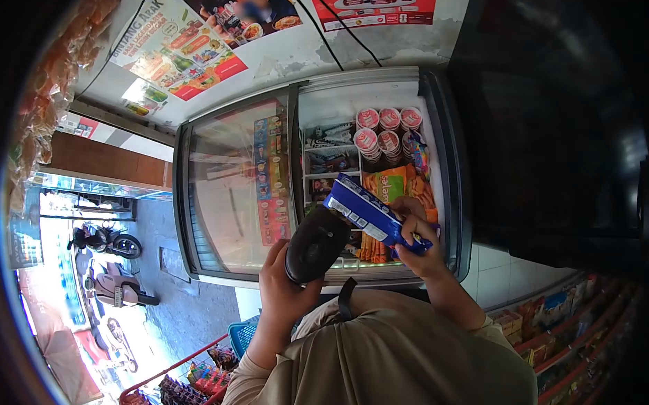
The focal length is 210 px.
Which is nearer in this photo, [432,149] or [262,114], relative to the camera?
[432,149]

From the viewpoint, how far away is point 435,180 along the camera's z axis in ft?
1.850

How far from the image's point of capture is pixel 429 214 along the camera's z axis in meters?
0.611

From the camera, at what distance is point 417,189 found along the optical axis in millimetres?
640

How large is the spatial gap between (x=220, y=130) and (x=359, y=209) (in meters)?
0.936

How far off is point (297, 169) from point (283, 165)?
5.3 centimetres

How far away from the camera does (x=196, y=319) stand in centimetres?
186.0

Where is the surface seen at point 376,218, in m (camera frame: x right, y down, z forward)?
(0.072, 0.022, 0.291)

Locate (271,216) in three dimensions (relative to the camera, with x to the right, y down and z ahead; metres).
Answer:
(-0.154, 0.041, 0.603)

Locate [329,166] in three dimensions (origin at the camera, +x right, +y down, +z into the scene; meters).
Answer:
(0.018, -0.141, 0.821)

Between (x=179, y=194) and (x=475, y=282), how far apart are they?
177.2 cm

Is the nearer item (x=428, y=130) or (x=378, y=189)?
(x=428, y=130)

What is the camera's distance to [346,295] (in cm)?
41.3

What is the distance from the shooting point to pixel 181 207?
693 mm

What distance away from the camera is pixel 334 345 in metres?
0.229

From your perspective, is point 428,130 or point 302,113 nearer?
point 428,130

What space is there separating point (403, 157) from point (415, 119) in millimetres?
181

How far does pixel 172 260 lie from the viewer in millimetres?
2040

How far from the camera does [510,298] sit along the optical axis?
1014mm

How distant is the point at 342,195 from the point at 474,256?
1369 millimetres

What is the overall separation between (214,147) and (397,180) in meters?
0.772
